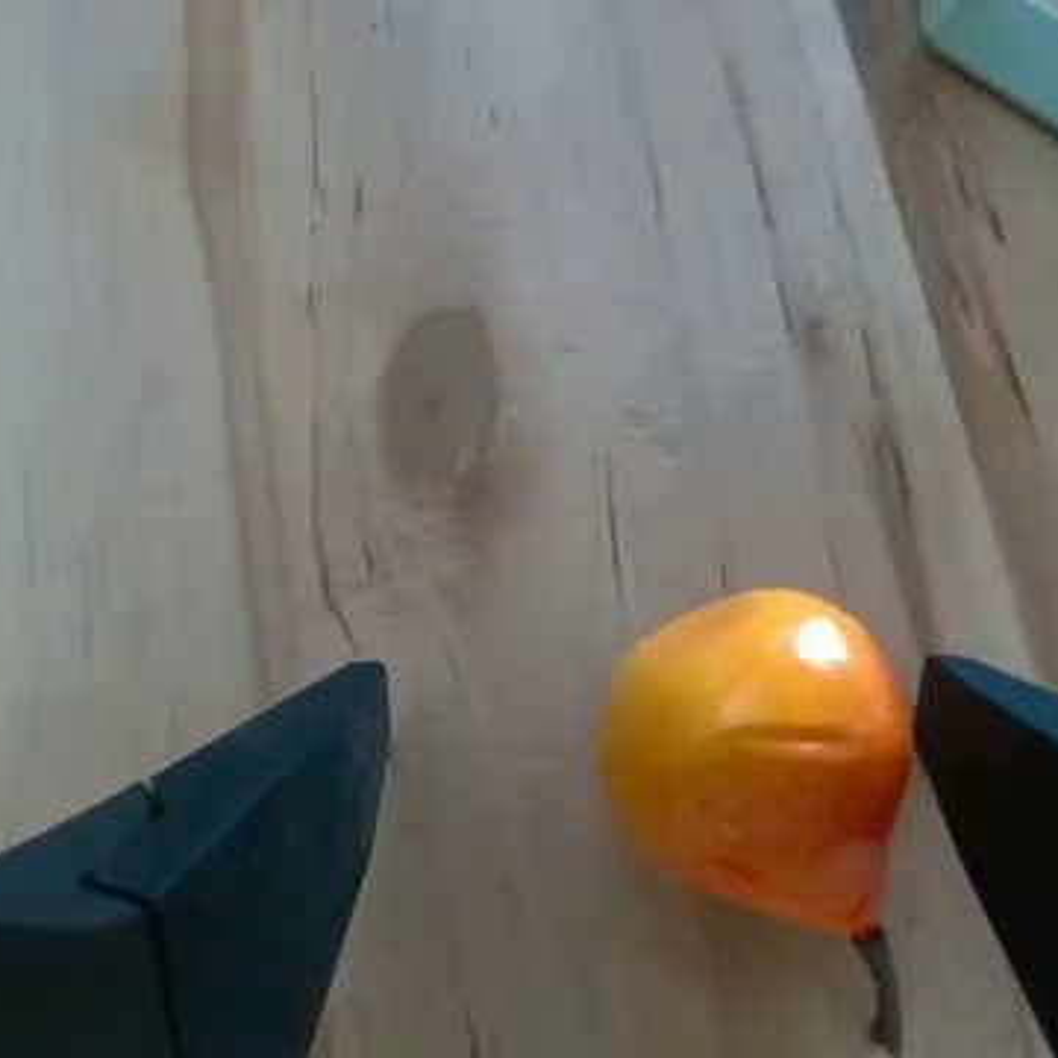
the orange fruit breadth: 2.9 cm
